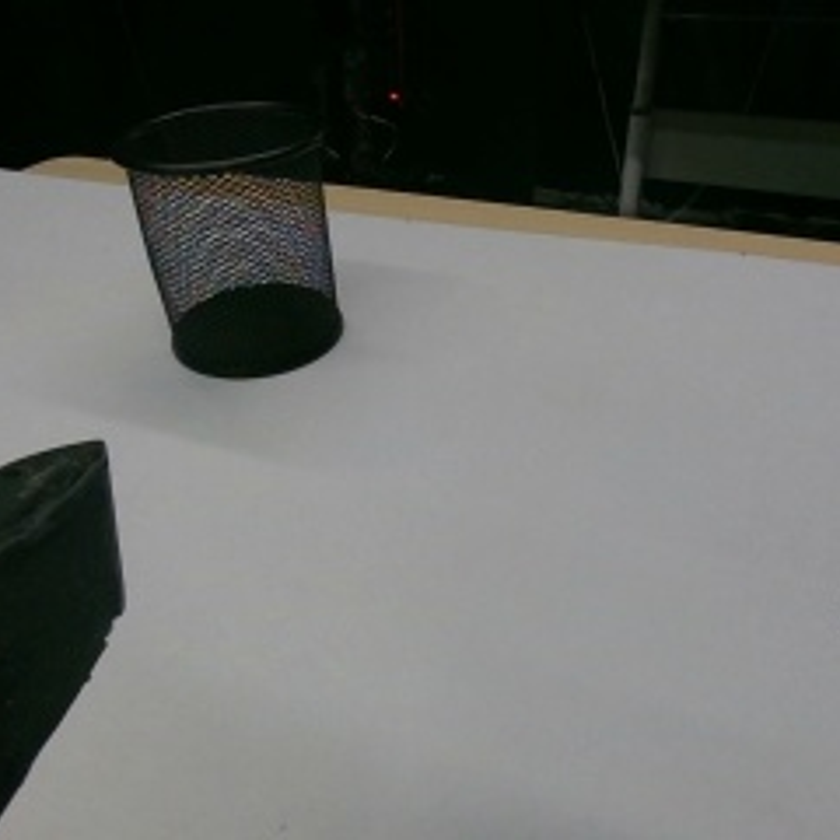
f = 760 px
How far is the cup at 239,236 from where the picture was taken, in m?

About 0.304 metres.

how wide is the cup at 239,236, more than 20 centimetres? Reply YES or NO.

NO

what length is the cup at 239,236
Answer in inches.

Approximately 4.9 inches.

